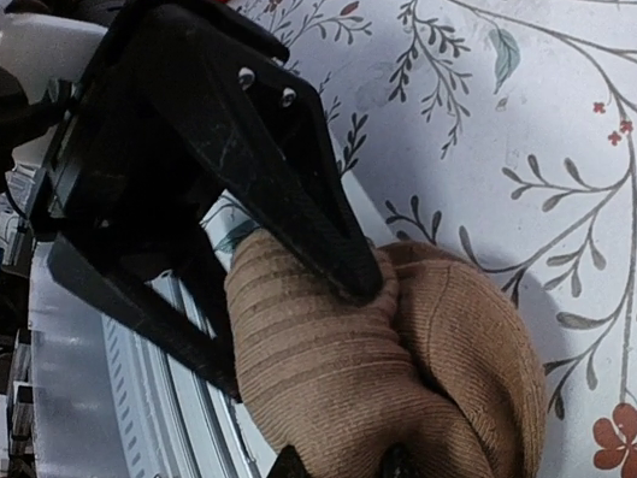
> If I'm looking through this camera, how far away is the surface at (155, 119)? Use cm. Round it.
11 cm
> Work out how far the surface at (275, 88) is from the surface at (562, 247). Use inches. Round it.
4 in
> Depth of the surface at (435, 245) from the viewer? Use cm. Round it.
12 cm
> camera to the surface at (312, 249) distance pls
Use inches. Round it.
4 in
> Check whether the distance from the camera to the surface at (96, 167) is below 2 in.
No
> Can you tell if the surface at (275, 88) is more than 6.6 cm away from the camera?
Yes
